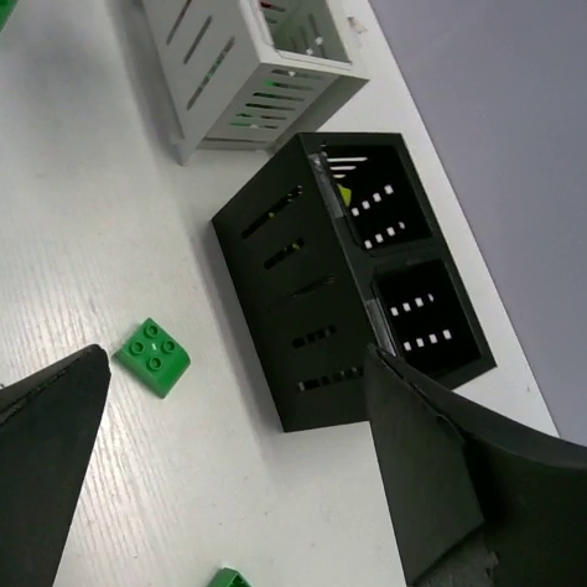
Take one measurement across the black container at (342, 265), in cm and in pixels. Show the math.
Physical size ≈ 16.1 cm
Opposite edges: (243, 309), (442, 237)
Size in pixels = √((442 − 243)² + (309 − 237)²) = 212 px
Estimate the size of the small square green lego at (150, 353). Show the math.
Physical size ≈ 4.5 cm
Opposite edges: (131, 337), (179, 378)
Size in pixels = √((179 − 131)² + (378 − 337)²) = 63 px
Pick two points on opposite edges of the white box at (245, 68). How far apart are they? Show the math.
Physical size ≈ 15.7 cm
Opposite edges: (167, 80), (358, 51)
Size in pixels = √((358 − 167)² + (80 − 51)²) = 193 px
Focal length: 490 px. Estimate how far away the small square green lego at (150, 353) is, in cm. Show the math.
Distance = focal length × physical size ÷ size in pixels = 490 × 4.5 ÷ 63 = 35.0 cm
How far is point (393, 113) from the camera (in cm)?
60.7
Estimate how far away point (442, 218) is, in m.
0.593
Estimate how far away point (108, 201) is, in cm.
37.1
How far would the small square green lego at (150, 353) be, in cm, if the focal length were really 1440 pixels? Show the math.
Distance = focal length × physical size ÷ size in pixels = 1440 × 4.5 ÷ 63 = 102.9 cm
